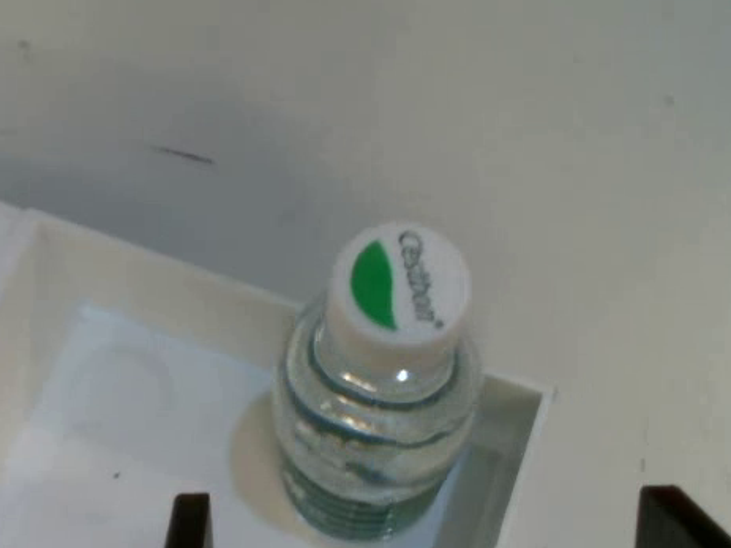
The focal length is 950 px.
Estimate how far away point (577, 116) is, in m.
0.451
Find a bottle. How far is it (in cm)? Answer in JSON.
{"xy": [379, 376], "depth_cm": 22.8}
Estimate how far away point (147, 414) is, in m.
0.406
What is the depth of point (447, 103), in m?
0.459
